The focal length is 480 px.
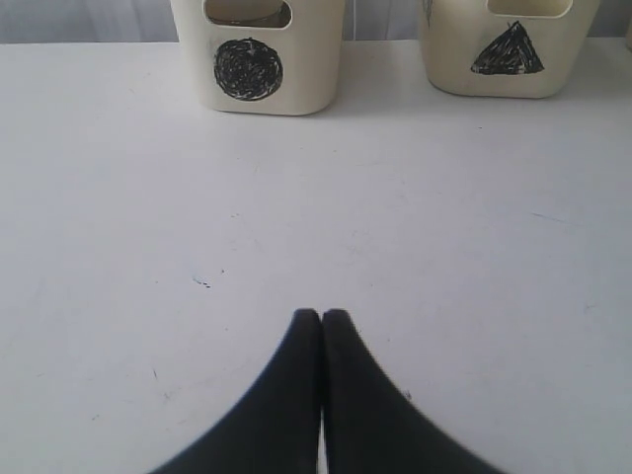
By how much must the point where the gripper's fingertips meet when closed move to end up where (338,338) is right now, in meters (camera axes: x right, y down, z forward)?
(0.003, -0.007, -0.020)

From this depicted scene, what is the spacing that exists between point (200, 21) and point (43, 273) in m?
0.252

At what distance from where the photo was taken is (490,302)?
1.045ft

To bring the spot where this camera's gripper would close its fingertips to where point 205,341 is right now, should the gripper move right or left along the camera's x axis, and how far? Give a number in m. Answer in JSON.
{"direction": "left", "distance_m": 0.067}

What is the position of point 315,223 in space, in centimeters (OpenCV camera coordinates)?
(0.1, 0.7, 37.7)

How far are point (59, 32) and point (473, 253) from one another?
682mm

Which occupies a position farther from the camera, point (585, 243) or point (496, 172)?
point (496, 172)

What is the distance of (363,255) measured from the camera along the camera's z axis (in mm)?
351

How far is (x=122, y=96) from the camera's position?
21.32 inches

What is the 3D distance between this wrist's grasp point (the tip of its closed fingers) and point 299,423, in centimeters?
4.9

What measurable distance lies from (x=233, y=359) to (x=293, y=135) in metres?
0.256

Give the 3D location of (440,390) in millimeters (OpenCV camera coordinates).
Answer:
(70, 97, 270)

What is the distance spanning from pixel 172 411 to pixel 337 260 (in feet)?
0.475

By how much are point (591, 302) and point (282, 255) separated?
0.679 feet

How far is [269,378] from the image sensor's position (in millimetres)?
84

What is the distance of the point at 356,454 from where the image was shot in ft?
0.205

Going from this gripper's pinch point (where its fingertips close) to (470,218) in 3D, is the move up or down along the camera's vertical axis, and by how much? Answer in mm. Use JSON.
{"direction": "up", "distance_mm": 29}

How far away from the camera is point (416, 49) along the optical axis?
65.3 cm

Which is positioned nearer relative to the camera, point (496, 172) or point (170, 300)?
point (170, 300)

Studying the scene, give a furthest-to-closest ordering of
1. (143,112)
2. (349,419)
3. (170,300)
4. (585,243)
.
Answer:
1. (143,112)
2. (585,243)
3. (170,300)
4. (349,419)

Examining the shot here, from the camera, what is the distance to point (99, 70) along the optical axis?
59.1 centimetres

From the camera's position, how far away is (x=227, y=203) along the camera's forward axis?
396 millimetres

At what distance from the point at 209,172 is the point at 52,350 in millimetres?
194

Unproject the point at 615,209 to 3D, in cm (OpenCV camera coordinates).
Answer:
(24.3, -0.4, 39.6)

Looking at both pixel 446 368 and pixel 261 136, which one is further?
pixel 261 136

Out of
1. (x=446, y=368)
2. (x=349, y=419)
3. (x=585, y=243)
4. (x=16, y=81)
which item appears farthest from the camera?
(x=16, y=81)

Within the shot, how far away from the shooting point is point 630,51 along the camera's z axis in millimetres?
658
